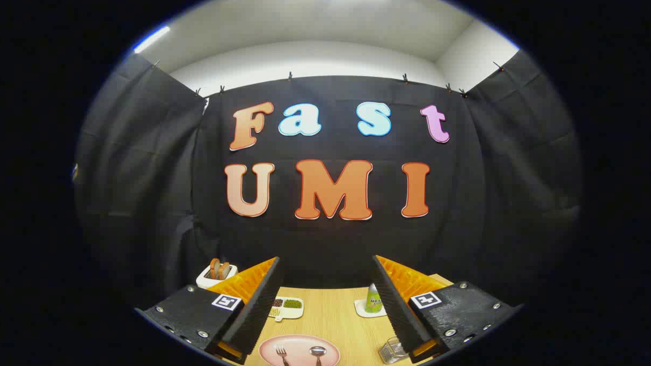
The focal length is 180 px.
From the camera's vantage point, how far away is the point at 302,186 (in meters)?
0.785

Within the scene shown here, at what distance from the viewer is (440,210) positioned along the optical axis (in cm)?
73.8

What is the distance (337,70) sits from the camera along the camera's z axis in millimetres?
901

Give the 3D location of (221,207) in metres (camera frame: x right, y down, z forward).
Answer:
(-0.559, 0.148, 0.825)

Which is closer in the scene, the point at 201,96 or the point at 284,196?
the point at 284,196

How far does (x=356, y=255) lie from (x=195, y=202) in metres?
0.945

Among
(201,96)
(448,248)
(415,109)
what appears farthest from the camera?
(201,96)

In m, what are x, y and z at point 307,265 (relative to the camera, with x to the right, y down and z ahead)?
(-0.087, 0.444, 0.742)

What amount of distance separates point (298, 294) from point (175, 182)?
0.964 m

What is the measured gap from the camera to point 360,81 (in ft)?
2.767

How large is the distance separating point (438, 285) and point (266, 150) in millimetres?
875

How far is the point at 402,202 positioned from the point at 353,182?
0.829 feet

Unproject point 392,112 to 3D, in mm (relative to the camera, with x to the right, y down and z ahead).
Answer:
(346, -425, 805)

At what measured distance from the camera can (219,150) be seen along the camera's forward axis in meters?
0.857

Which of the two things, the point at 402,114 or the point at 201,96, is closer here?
the point at 402,114

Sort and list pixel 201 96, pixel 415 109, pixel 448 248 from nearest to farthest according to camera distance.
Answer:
pixel 448 248, pixel 415 109, pixel 201 96

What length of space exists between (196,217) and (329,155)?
865mm

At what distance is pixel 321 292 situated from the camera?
60.3 centimetres

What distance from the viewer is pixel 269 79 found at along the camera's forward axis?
36.16 inches

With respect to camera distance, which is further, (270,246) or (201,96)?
(201,96)

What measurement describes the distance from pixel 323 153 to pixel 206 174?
68.1cm

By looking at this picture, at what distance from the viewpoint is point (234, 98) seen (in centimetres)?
89.6

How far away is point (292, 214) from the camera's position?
778 millimetres
